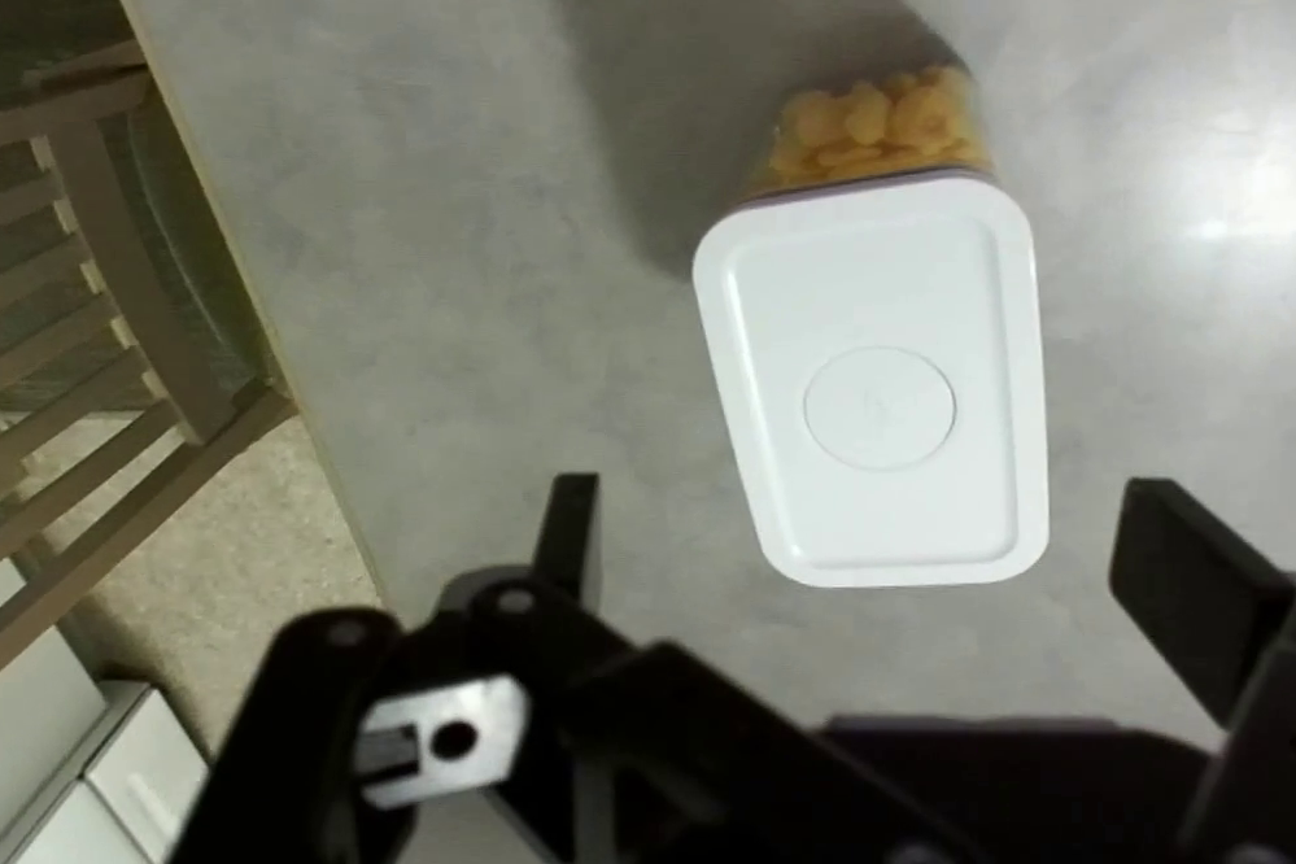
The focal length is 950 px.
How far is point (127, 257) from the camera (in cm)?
85.7
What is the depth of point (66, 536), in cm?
89.1
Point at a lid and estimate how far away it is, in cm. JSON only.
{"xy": [895, 519], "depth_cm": 34.8}
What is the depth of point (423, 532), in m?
0.65
